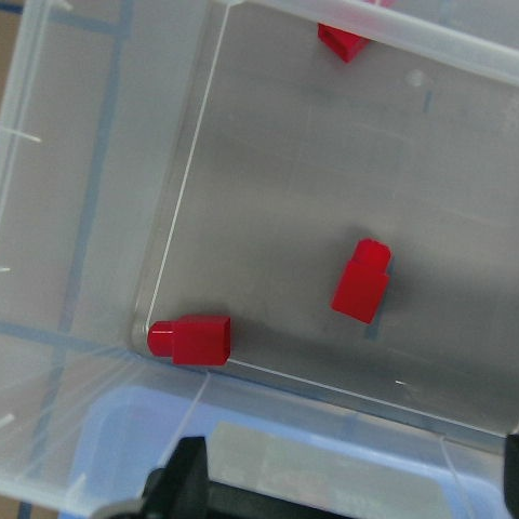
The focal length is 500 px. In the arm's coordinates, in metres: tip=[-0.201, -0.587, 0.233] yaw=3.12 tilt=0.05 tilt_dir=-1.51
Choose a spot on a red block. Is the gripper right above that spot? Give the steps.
Red block: at (195, 340)
Where the gripper would land: (337, 318)
Offset right in the picture ≈ -0.101 m
Offset up in the picture ≈ -0.008 m
Picture right, in the arm's axes = (cos(yaw), sin(yaw)) = (cos(3.12), sin(3.12)) = (-1.000, 0.022)
Picture up, in the arm's axes = (-sin(yaw), cos(yaw)) = (-0.022, -1.000)
Move = offset right * picture right + offset up * picture up = -0.101 * (-1.000, 0.022) + (-0.008) * (-0.022, -1.000) = (0.101, 0.006) m
Goal = tip + move = (-0.201, -0.587) + (0.101, 0.006) = (-0.100, -0.581) m
Length of the move = sqrt(0.101^2 + 0.006^2) = 0.101 m
Lined up (within 0.02 m)? 0.101 >= 0.02, so no
